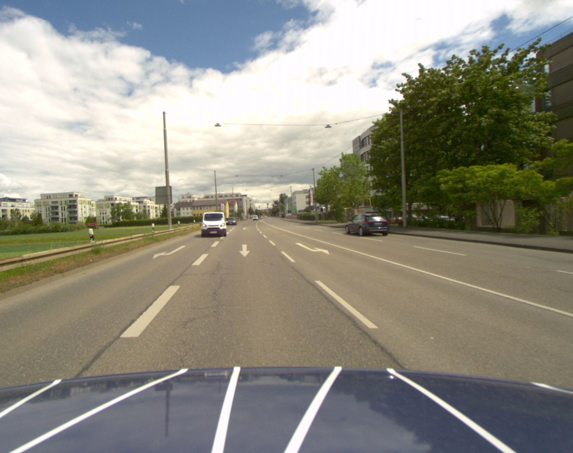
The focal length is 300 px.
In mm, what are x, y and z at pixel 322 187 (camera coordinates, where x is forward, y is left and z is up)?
(49950, -5337, 6428)

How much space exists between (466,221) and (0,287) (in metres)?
28.1

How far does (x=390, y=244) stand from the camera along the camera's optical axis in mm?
16532

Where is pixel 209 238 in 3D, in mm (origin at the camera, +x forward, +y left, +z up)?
(22071, 5987, -912)

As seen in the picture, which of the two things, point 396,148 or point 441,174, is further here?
point 396,148

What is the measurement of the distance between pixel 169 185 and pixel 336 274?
18.9 metres

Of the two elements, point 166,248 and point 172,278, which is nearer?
point 172,278

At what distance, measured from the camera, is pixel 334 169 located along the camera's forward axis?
45.5m

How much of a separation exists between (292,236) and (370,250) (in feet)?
31.4

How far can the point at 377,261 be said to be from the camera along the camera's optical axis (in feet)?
35.2

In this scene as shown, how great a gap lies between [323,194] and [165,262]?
124 ft

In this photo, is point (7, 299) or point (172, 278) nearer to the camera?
point (7, 299)

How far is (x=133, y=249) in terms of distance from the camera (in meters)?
12.8

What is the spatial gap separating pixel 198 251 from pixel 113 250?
3911mm

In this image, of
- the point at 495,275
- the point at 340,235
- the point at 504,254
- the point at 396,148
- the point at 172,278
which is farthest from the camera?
the point at 396,148

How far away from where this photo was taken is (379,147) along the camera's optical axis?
3755cm

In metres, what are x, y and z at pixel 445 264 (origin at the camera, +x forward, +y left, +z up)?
(10.43, -4.85, -1.17)

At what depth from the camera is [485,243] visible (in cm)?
1528

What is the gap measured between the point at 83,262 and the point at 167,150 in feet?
53.9

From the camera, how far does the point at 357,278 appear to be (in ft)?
26.9

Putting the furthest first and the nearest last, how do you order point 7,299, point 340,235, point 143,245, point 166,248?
1. point 340,235
2. point 166,248
3. point 143,245
4. point 7,299

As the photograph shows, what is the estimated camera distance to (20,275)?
6537mm

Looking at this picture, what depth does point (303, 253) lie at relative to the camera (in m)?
13.1
